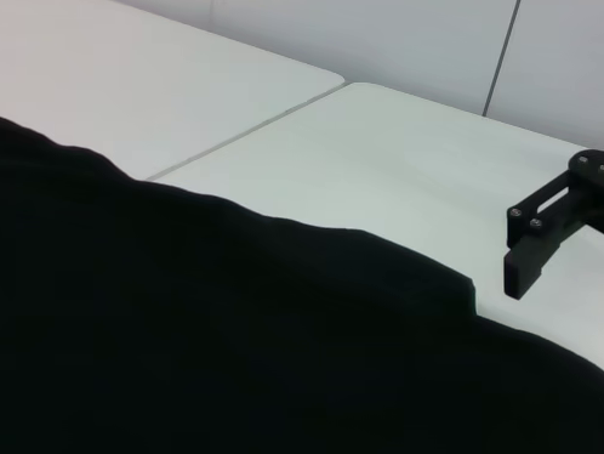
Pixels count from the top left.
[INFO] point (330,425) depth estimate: 356 mm
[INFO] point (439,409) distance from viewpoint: 368 mm
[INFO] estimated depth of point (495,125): 830 mm
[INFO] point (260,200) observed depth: 567 mm
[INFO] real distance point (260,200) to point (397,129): 246 mm
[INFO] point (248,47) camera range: 912 mm
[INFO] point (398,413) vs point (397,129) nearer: point (398,413)
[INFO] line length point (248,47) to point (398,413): 640 mm
